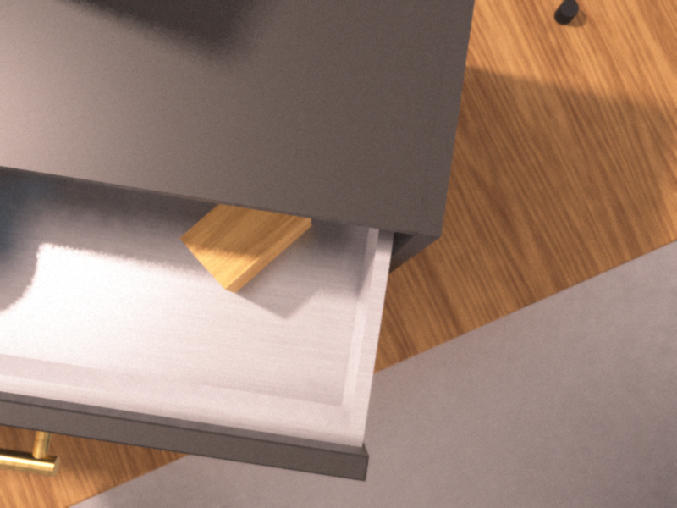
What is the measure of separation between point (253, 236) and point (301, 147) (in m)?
0.102

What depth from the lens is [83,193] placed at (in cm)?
51.3

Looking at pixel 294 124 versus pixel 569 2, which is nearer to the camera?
pixel 294 124

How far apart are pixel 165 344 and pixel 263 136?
0.195m

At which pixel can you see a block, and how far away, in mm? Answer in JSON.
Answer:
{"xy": [241, 241], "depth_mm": 455}

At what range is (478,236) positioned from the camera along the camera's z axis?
2.255 ft

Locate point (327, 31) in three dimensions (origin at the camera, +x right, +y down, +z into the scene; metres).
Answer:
(-0.005, -0.107, 0.373)

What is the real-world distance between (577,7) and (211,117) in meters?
0.449

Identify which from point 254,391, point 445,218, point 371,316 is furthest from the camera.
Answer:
point 445,218

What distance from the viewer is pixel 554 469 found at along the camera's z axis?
128.6 cm

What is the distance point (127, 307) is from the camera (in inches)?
19.95

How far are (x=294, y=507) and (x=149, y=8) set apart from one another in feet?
3.421

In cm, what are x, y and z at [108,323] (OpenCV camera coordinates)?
(-15.0, 4.5, 50.5)

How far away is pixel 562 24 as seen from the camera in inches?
27.83

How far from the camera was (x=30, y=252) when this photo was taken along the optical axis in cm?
50.8

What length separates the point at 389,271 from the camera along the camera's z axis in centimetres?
59.8

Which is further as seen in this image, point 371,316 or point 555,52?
point 555,52

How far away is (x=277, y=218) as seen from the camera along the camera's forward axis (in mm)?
457
